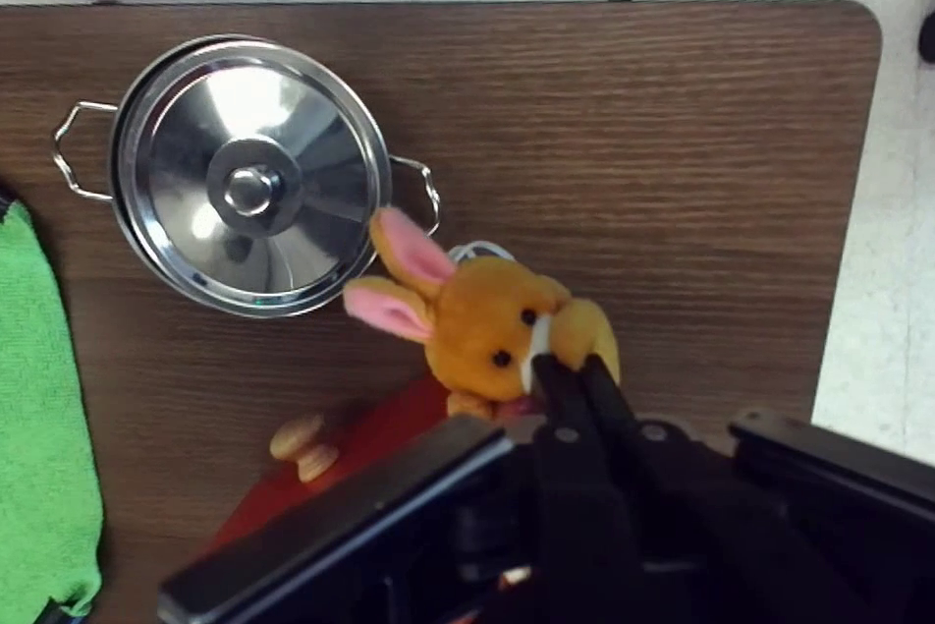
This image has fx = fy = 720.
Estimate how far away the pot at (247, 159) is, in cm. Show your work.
True span ≈ 10.0 cm
Edge pixels: (152, 270), (341, 81)
Apparent span = √((341 − 152)² + (270 − 81)²) = 267 px
Distance = focal length × true span ÷ apparent span = 720 × 10.0 ÷ 267 = 27.0 cm
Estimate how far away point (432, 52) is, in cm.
27.4
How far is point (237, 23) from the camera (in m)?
0.274
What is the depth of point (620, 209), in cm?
28.8
